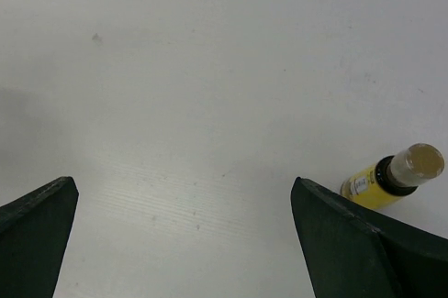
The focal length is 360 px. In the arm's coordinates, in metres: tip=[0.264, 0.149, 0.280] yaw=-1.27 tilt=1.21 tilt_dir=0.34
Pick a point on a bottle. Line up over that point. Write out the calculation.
Bottle: at (391, 179)
Going straight down, the gripper lands at: (213, 238)
Gap right in the picture ≈ 0.156 m
Gap up in the picture ≈ 0.037 m
Picture right, in the arm's axes = (cos(yaw), sin(yaw)) = (cos(-1.27), sin(-1.27)) = (0.296, -0.955)
Picture up, in the arm's axes = (-sin(yaw), cos(yaw)) = (0.955, 0.296)
Move = gap right · picture right + gap up · picture up = 0.156 · (0.296, -0.955) + 0.037 · (0.955, 0.296) = (0.082, -0.138) m
New position = tip + move = (0.264, 0.149) + (0.082, -0.138) = (0.346, 0.011) m
Length of the move = √(0.082² + (-0.138)²) = 0.161 m
Lined up to begin with (within 0.02 m)? 0.161 ≥ 0.02, so no
